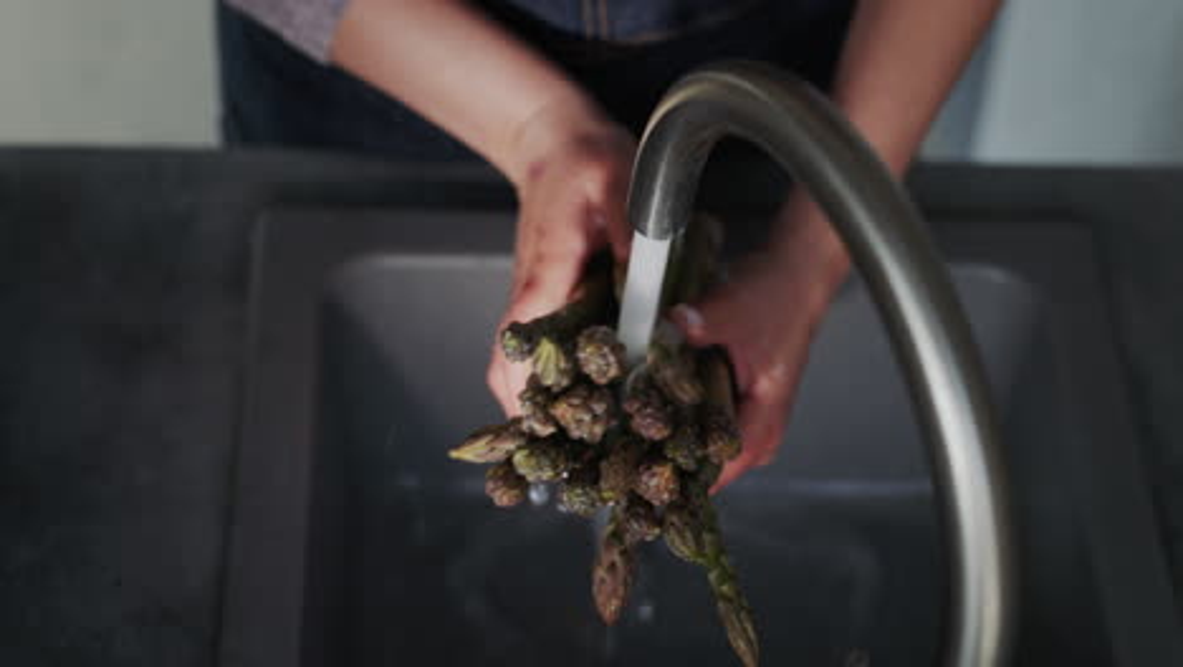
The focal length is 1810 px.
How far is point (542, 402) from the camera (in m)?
0.811
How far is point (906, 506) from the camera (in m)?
1.075
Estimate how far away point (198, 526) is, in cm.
89.6
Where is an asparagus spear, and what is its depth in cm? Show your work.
Position in the image: (612, 572)
Endpoints: (607, 622), (618, 511)
Apparent size = sqrt((618 - 607)^2 + (622 - 511)^2) = 112 px
Real size ≈ 5.0 cm
Distance from the camera = focal length * real size / apparent size = 1810 * 5.0 / 112 = 80.8 cm
